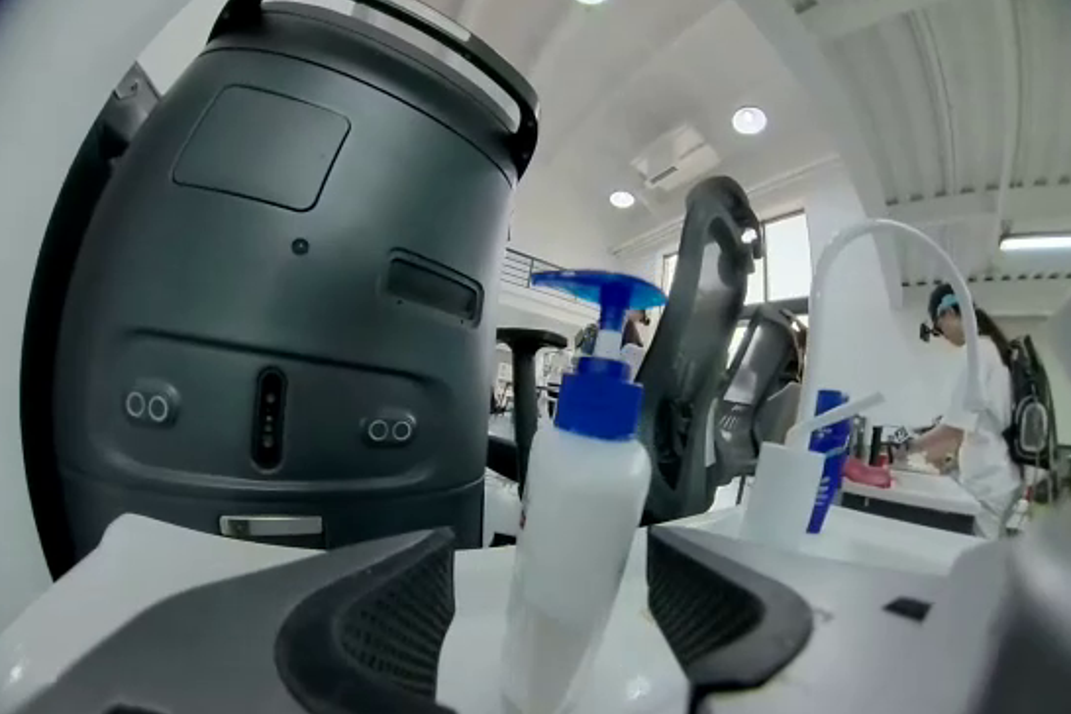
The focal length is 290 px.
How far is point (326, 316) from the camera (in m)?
0.232
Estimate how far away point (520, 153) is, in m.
0.401
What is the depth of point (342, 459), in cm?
25.0
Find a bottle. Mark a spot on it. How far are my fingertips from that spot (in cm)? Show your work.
Where the fingertips would meet: at (578, 520), depth ≈ 11.0 cm
Bottle: at (587, 483), depth ≈ 7.6 cm
Forward = object depth - fingertip depth = 7.6 - 11.0 = -3.4 cm
Right of the fingertips ≈ 0.0 cm
Down from the fingertips ≈ -2.7 cm
Straight-line distance = sqrt(forward^2 + right^2 + down^2) = sqrt((-3.4)^2 + 0.0^2 + (-2.7)^2) = 4.3 cm
